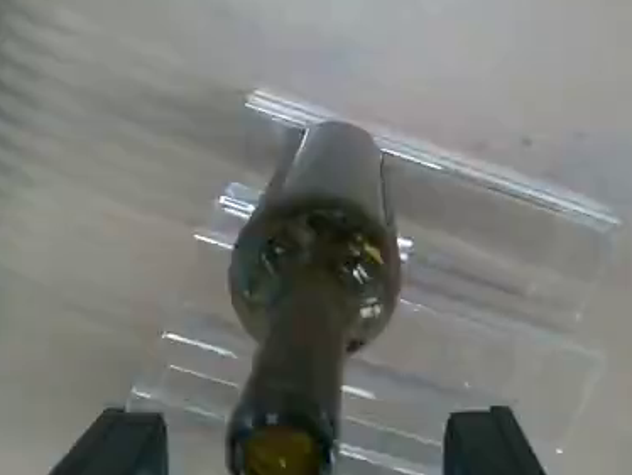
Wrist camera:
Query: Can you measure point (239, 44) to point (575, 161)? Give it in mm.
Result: 263 mm
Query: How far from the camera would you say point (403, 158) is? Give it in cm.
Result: 48.5 cm
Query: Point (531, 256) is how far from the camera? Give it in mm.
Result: 503 mm
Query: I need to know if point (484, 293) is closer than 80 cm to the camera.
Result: Yep
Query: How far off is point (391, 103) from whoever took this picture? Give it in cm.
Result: 47.4 cm
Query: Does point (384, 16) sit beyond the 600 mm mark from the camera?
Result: Nope
